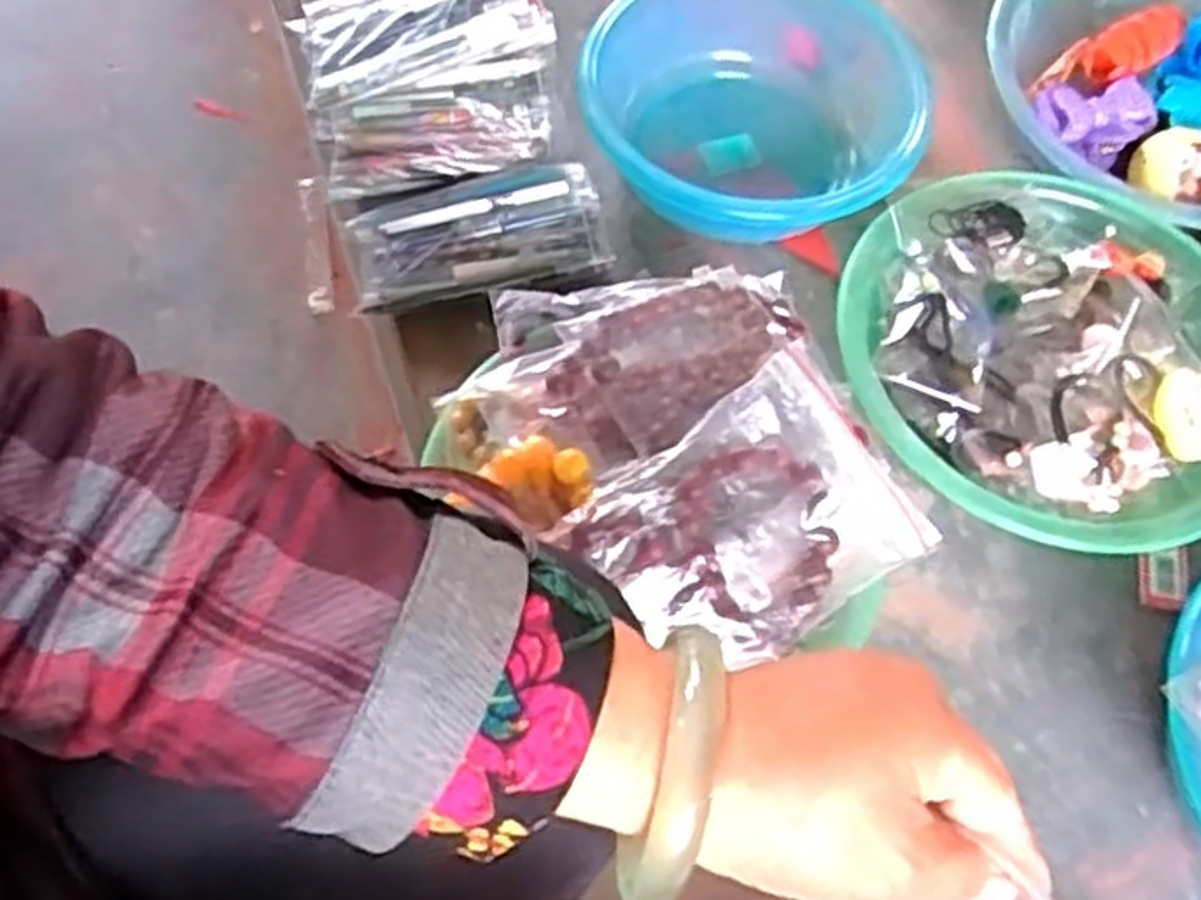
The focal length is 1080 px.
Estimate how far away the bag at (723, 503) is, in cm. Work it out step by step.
Endpoints: (633, 615), (868, 445)
Actual span: about 13.6 cm
Apparent span = sqrt((868 - 633)^2 + (615 - 445)^2) = 290 px
Depth = focal length * actual span / apparent span = 1080 * 13.6 / 290 = 50.6 cm
